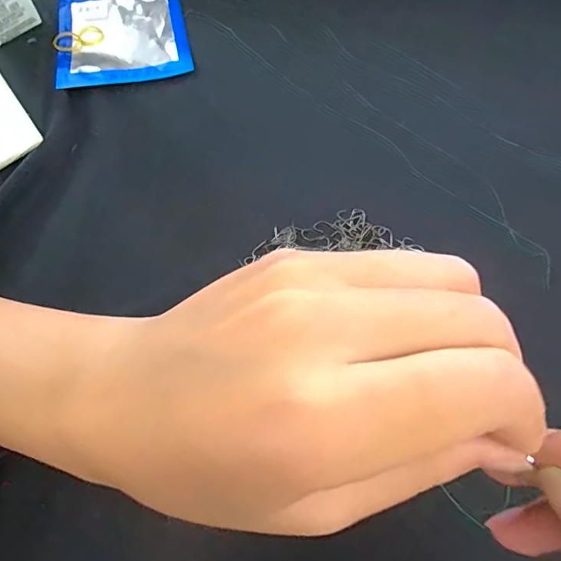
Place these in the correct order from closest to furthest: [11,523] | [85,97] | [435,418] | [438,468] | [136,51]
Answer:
[435,418] → [438,468] → [85,97] → [136,51] → [11,523]

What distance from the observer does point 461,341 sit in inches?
3.91

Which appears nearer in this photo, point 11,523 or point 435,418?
point 435,418

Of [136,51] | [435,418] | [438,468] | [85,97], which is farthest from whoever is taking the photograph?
[136,51]

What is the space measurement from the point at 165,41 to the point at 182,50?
0.063ft

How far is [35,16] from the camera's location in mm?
309

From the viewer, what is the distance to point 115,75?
0.282 m

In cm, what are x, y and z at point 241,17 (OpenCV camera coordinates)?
(-3.2, -21.6, 33.0)

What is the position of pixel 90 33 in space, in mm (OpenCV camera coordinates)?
(-149, -195, 306)

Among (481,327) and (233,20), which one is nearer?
(481,327)

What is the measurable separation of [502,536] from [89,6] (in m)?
0.406

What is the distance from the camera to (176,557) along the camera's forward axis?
43.1cm

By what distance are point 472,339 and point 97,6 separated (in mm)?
372

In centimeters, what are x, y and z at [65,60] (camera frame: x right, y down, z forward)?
(-15.8, -16.3, 28.8)

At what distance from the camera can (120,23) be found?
0.307m

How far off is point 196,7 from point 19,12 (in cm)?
13.8

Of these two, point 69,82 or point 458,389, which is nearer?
point 458,389

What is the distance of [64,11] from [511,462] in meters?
0.399

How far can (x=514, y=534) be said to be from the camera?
14.3 centimetres

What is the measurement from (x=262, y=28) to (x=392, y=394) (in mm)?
349

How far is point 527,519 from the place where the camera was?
0.142 meters

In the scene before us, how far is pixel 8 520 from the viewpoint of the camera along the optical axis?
15.42 inches

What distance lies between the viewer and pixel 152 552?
43.0 centimetres
